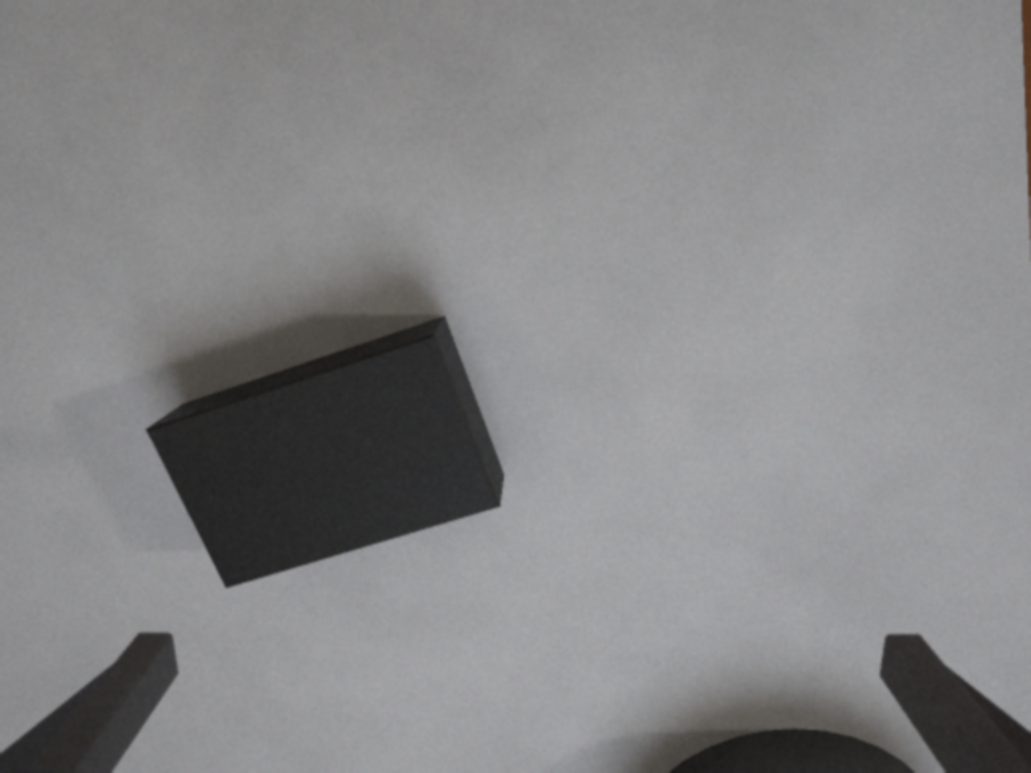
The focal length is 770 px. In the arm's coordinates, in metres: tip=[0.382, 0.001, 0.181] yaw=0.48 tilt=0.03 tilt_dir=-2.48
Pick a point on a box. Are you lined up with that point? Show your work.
Box: at (332, 454)
Going straight down, the gripper lands at: (534, 437)
Offset right in the image ~ -0.048 m
Offset up in the image ~ 0.003 m
Image right, in the arm's axes = (cos(yaw), sin(yaw)) = (cos(0.48), sin(0.48)) = (0.887, 0.462)
Image up, in the arm's axes = (-sin(yaw), cos(yaw)) = (-0.462, 0.887)
Move = offset right * image right + offset up * image up = -0.048 * (0.887, 0.462) + 0.003 * (-0.462, 0.887) = (-0.044, -0.020) m
Target = tip + move = (0.382, 0.001) + (-0.044, -0.020) = (0.338, -0.019) m
Length of the move = sqrt((-0.044)**2 + (-0.020)**2) = 0.048 m
Lined up (within 0.02 m)? 0.048 >= 0.02, so no
